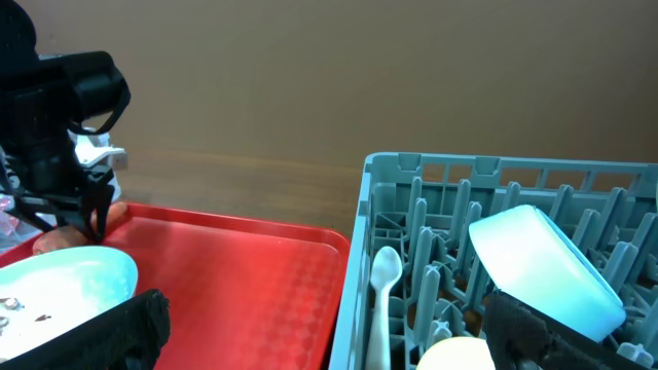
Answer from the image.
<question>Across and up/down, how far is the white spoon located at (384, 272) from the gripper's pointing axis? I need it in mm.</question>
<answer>The sideways and vertical offset from the gripper's axis to the white spoon located at (384, 272) is 55 mm right and 143 mm down.</answer>
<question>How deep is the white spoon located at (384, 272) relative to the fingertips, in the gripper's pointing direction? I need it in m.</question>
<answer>Measured along the approach axis, the fingertips are short of the white spoon located at (384, 272) by 0.189 m.</answer>
